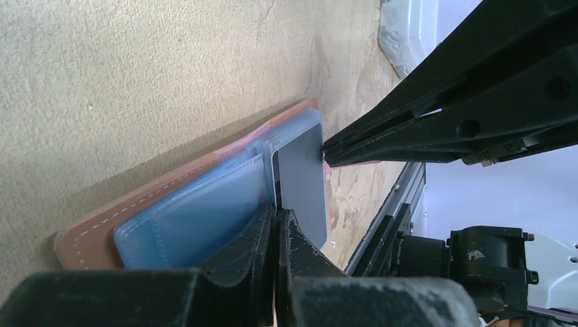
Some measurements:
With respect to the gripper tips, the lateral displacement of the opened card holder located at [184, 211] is 0.032 m left.
